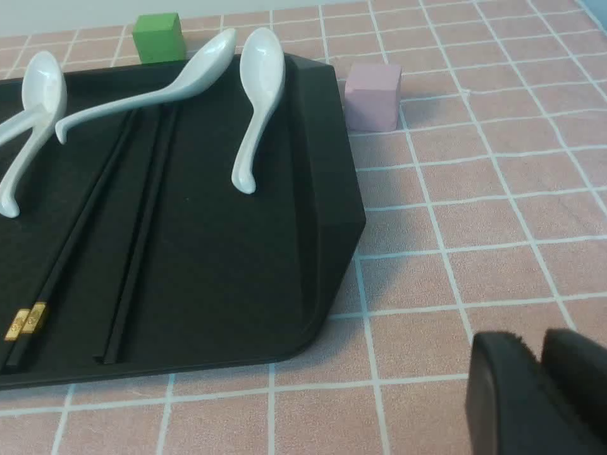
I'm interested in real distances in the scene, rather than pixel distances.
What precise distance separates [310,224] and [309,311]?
0.167 ft

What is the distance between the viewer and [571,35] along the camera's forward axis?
1.539ft

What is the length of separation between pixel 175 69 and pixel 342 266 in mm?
259

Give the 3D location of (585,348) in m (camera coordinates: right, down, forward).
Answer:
(0.051, 0.022, 0.106)

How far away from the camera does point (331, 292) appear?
0.278 metres

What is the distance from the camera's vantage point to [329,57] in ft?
1.567

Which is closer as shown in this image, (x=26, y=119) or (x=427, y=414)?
(x=427, y=414)

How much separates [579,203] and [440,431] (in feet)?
0.543

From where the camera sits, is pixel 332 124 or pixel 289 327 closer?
pixel 289 327

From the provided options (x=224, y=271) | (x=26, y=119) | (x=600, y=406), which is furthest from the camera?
(x=26, y=119)

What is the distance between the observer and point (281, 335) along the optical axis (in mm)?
279

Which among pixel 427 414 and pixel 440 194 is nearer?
pixel 427 414

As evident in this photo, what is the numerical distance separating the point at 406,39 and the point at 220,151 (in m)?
0.202

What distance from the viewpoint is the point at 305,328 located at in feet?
0.890

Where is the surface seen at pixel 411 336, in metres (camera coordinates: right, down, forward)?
(0.052, 0.052, 0.276)

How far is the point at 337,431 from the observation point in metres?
0.244

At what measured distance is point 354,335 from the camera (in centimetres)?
27.8

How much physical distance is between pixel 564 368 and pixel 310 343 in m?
0.169

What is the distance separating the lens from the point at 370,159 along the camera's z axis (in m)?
0.374

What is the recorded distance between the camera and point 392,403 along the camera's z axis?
0.252 meters

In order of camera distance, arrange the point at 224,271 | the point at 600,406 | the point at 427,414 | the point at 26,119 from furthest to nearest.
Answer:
the point at 26,119 → the point at 224,271 → the point at 427,414 → the point at 600,406

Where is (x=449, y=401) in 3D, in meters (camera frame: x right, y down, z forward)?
(0.063, 0.076, 0.251)

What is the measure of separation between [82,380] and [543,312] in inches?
8.67
